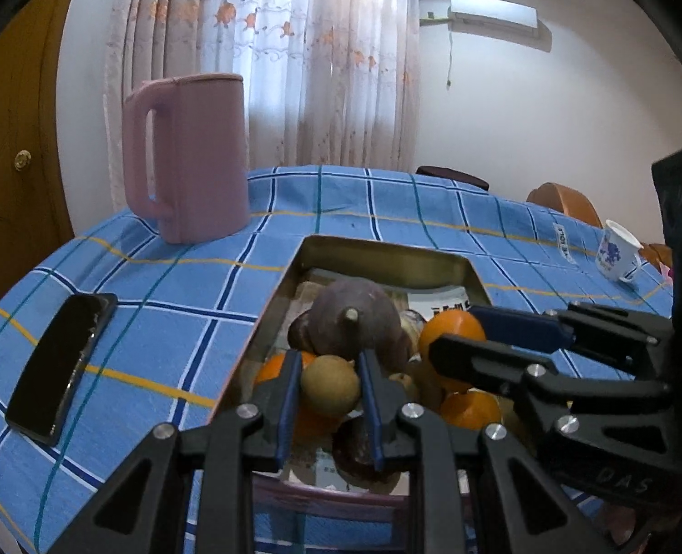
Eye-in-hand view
Distance of the blue checked cloth at (165, 305) from the lens (centimeters)? Format: JSON

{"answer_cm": 20.7}

What's the camera's distance to the surface at (392, 203) (centimeters)? Format: JSON

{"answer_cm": 42.1}

6 centimetres: is the big purple fruit farther than that from the camera? Format: JSON

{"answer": true}

How far back from the lens is the surface at (306, 108) (centimeters)? Format: JSON

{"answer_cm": 122.9}

